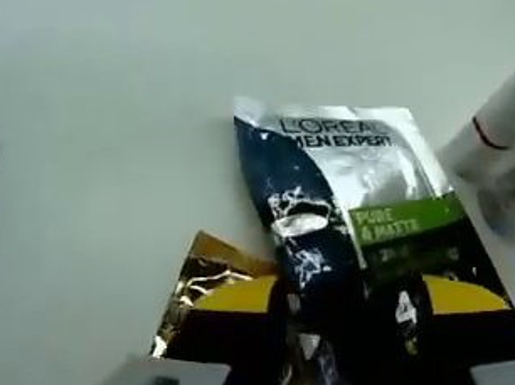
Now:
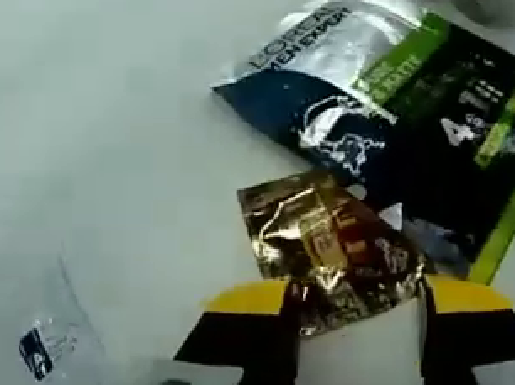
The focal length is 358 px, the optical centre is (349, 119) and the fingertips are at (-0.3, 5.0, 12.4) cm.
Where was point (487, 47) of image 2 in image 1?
[478, 250]
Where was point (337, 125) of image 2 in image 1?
[312, 233]
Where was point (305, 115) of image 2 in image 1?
[292, 202]
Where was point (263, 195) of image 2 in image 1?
[216, 252]
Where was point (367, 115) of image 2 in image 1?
[344, 243]
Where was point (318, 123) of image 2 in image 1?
[299, 220]
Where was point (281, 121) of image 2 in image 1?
[269, 193]
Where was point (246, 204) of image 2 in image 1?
[197, 247]
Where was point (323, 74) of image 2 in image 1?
[333, 181]
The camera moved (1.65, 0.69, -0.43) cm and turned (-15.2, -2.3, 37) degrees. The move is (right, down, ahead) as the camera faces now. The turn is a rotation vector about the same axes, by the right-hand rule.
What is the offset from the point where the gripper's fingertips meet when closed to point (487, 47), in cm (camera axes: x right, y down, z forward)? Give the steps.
Same point in image 1: (478, 250)
Lens distortion: too large to triangulate
Depth by eye ≈ 18.6 cm
Right of the camera ≈ 7.6 cm
Down from the camera ≈ -4.0 cm
From the fingertips = (right, down, depth) − fingertips = (7.6, -4.0, 18.6) − (-0.3, 5.0, 12.4) = (7.9, -9.0, 6.2) cm
Between the fingers? no
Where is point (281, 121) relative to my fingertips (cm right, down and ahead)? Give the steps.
Same point in image 1: (269, 193)
Lens distortion: small
Corrected for the turn = (269, 193) rotated by (15.2, 2.3, -37) degrees = (315, 130)
Shift in x = 315 − 281 = 34 px
Pixels from centre = 315 − 349 = -34 px
Depth = (focal length × move right − pixels from centre × move ahead) / shift = (358 × 1.65 − (-34) × (-0.43)) / 34 = (590.7 − 14.62) / 34 = 576.08 / 34 = 16.9 cm
Right of the camera = (x − centre x) × depth / focal length = (281 − 349) × 16.9 / 358 = -3.2 cm
Down from the camera = (y − centre y) × depth / focal length = (121 − 119) × 16.9 / 358 = 0.1 cm
From the fingertips = (right, down, depth) − fingertips = (-3.2, 0.1, 16.9) − (-0.3, 5.0, 12.4) = (-2.9, -4.9, 4.5) cm
Between the fingers? no
